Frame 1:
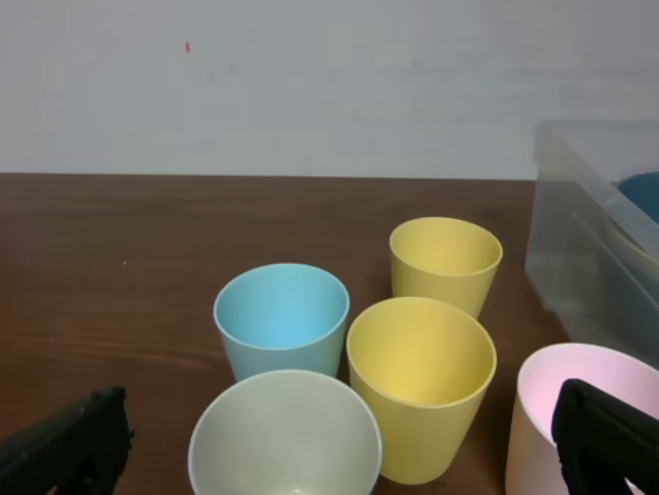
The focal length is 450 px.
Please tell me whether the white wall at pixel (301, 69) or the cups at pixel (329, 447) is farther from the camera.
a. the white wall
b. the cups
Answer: a.
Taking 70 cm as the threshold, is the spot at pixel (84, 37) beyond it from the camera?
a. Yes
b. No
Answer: b.
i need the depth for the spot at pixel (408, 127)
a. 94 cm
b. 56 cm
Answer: b.
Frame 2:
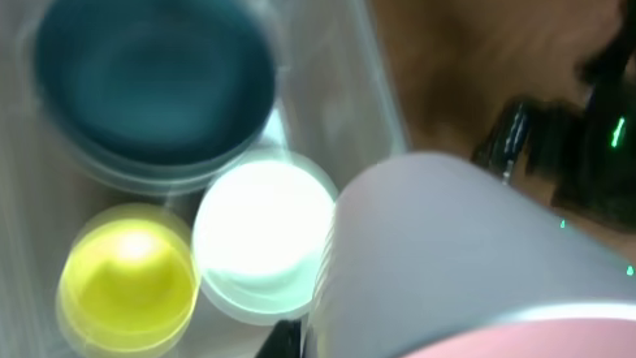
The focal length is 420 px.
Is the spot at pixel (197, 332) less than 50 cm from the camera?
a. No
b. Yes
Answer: b.
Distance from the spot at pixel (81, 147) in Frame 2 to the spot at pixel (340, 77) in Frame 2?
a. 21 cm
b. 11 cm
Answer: a.
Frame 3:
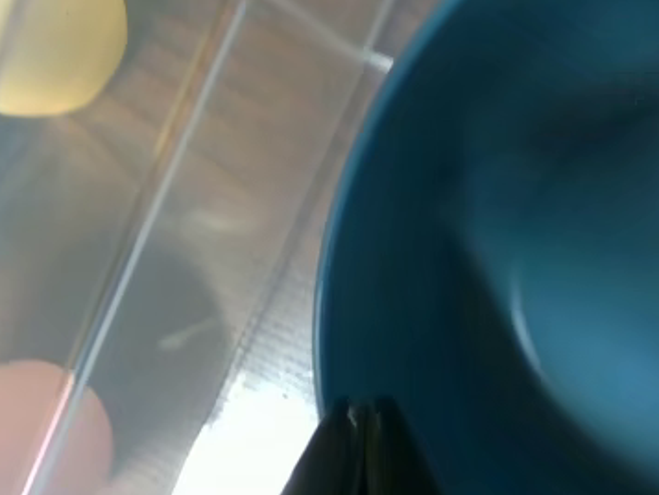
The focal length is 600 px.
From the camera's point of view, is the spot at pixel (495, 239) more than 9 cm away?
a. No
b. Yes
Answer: b.
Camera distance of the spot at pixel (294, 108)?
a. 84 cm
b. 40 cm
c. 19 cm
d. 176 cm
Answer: c.
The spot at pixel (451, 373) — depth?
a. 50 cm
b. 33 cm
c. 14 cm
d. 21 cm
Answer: c.
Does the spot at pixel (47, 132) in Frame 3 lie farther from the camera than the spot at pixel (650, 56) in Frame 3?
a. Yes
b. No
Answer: a.
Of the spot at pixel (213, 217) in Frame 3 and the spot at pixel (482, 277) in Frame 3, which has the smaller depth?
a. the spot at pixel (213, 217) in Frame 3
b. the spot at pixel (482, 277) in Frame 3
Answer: b.
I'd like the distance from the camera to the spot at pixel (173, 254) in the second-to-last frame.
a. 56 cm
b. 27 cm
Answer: b.
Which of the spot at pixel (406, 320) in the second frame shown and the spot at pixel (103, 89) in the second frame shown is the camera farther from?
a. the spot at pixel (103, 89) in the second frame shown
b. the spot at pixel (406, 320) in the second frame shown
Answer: a.
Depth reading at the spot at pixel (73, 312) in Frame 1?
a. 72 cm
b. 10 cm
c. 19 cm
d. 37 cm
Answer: d.
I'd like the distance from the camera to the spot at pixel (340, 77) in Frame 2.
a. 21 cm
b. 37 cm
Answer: b.
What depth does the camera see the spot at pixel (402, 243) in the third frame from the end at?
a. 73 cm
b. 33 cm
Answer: b.
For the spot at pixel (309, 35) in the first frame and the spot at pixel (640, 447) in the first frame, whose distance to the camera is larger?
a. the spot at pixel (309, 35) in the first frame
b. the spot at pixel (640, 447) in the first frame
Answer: a.
